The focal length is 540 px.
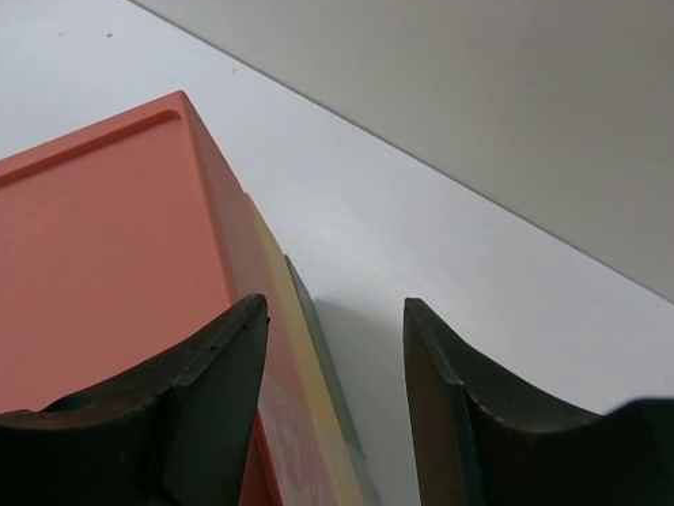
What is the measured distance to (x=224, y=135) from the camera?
465 mm

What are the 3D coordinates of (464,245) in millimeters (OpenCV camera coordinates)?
(91, -6, 381)

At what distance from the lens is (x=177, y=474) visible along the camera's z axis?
80 mm

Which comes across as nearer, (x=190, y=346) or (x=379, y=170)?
(x=190, y=346)

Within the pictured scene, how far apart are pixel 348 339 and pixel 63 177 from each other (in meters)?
0.232

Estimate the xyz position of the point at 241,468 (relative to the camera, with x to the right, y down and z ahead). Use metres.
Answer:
(-0.022, 0.049, 0.123)

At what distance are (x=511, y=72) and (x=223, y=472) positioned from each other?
24.0 cm

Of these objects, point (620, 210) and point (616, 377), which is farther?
point (616, 377)

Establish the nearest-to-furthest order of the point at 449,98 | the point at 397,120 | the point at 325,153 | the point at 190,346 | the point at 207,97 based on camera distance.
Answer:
the point at 190,346, the point at 449,98, the point at 397,120, the point at 325,153, the point at 207,97

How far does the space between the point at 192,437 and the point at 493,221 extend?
0.332 metres

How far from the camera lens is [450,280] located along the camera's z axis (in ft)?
1.222

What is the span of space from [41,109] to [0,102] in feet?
0.175

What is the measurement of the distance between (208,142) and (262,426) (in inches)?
4.18

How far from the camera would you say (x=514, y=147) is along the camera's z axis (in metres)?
0.321

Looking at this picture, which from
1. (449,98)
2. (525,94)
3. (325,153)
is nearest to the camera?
(525,94)

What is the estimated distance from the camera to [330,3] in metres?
0.330

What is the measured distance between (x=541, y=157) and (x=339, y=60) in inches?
6.33

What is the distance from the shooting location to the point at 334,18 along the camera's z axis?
340 millimetres

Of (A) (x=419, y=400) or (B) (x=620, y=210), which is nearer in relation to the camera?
(A) (x=419, y=400)

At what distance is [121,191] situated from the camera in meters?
0.170

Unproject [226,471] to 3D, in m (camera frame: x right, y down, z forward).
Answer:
(-0.022, 0.044, 0.109)

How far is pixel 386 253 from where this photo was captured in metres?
0.390

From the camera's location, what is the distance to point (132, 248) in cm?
16.1
